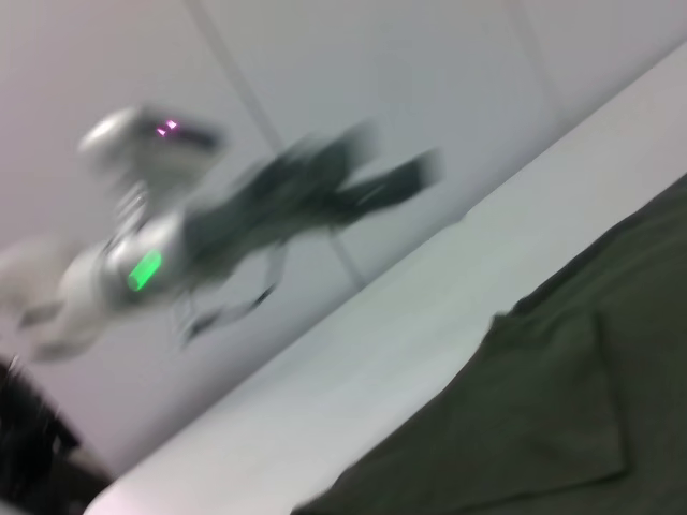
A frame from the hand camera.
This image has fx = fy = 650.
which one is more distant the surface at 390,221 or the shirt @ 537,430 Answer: The surface at 390,221
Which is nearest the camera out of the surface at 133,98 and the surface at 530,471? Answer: The surface at 530,471
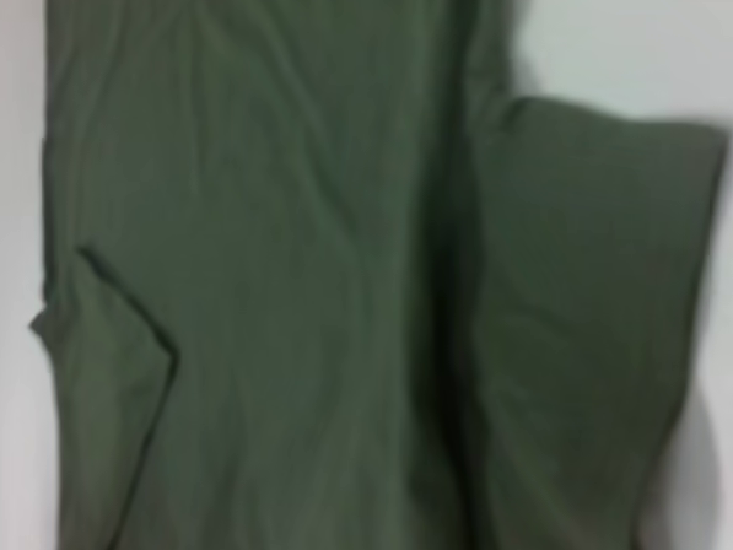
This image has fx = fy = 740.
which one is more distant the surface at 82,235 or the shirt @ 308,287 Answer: The surface at 82,235
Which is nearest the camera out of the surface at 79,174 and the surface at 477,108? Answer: The surface at 477,108
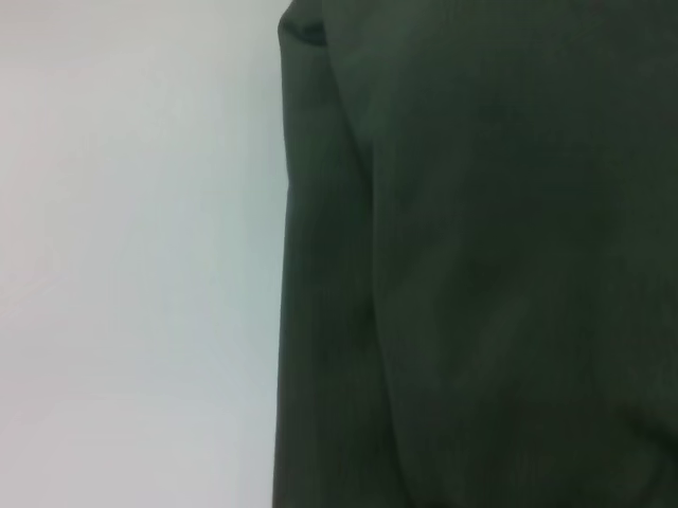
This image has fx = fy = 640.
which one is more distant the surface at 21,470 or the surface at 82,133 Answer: The surface at 82,133
